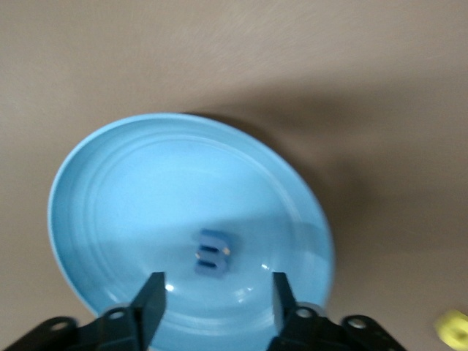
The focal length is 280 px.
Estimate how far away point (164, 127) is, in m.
0.172
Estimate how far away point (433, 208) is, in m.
0.179
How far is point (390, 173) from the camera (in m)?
0.176
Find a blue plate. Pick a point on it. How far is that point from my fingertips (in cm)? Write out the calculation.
Where the fingertips would meet: at (218, 285), depth ≈ 16.4 cm
Blue plate: at (132, 183), depth ≈ 19.9 cm
Forward = object depth - fingertip depth = 19.9 - 16.4 = 3.5 cm
Right of the fingertips ≈ -6.2 cm
Down from the fingertips ≈ -5.9 cm
Straight-line distance = sqrt(forward^2 + right^2 + down^2) = sqrt(3.5^2 + (-6.2)^2 + (-5.9)^2) = 9.2 cm
